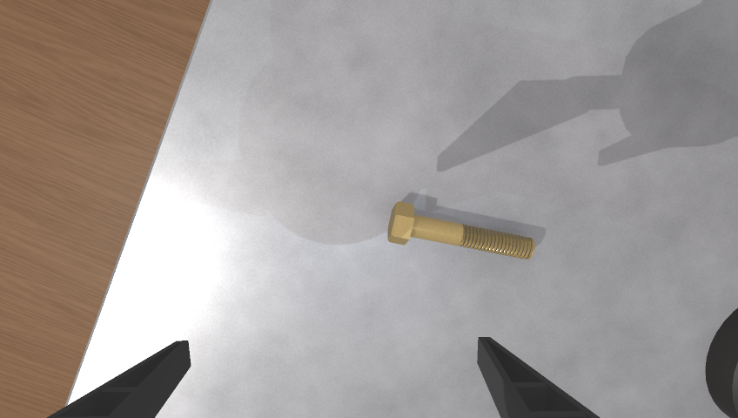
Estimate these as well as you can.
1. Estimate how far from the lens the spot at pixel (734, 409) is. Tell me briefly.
The camera is 22 cm from the spot at pixel (734, 409).
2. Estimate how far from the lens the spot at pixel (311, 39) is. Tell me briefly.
The camera is 20 cm from the spot at pixel (311, 39).
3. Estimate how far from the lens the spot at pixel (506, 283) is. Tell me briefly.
The camera is 22 cm from the spot at pixel (506, 283).
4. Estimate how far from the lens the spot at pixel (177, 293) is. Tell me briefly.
The camera is 21 cm from the spot at pixel (177, 293).
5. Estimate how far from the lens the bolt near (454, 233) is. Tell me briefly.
The camera is 20 cm from the bolt near (454, 233).
